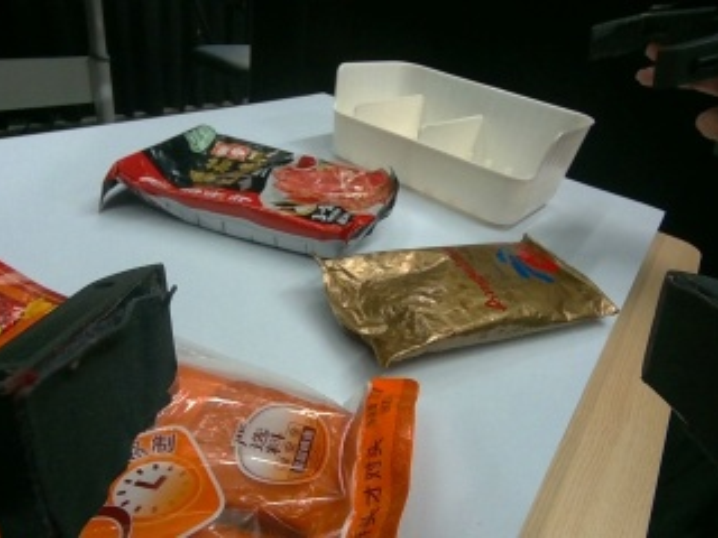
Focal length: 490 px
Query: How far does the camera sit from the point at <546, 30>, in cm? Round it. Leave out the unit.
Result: 73
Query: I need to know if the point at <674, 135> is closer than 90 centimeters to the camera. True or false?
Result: True
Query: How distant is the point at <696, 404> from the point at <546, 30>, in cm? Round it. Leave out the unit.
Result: 79
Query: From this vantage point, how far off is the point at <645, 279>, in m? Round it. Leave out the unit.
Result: 0.44
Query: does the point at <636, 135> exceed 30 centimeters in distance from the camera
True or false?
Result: True
